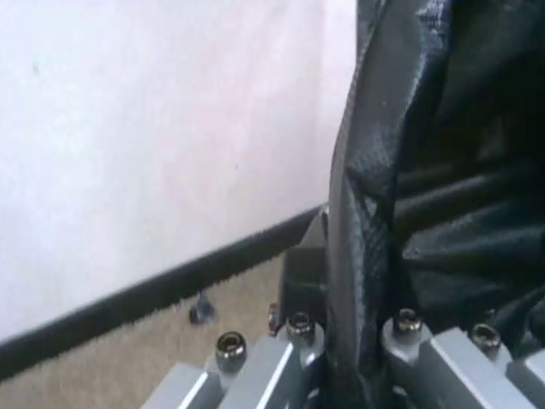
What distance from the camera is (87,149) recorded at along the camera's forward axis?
0.456 meters

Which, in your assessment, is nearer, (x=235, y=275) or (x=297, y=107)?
(x=297, y=107)

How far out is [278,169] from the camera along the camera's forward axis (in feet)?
1.914

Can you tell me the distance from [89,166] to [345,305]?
445mm

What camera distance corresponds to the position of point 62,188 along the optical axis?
46.9 centimetres

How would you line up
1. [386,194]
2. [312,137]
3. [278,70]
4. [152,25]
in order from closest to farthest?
[386,194] → [152,25] → [278,70] → [312,137]

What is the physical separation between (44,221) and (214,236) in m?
0.226

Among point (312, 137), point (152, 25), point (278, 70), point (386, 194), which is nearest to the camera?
point (386, 194)

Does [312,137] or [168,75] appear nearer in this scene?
[168,75]

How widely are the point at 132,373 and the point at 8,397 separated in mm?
172

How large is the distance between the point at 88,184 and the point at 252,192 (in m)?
0.226

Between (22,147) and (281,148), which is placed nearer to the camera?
(22,147)

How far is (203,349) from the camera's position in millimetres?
577

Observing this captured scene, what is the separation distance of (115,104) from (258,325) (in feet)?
1.056

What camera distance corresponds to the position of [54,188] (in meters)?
0.465

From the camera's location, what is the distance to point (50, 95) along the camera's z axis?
412 mm

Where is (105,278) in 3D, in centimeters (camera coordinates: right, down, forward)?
(-24.3, 8.2, 56.2)

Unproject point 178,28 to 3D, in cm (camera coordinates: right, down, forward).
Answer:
(-10.5, -14.8, 42.3)

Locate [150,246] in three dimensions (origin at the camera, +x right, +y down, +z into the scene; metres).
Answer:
(-0.180, 0.047, 0.563)

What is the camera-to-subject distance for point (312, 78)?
0.523 meters

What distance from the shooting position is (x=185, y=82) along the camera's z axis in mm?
457

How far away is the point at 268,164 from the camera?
57.0 cm

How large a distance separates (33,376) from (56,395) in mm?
49
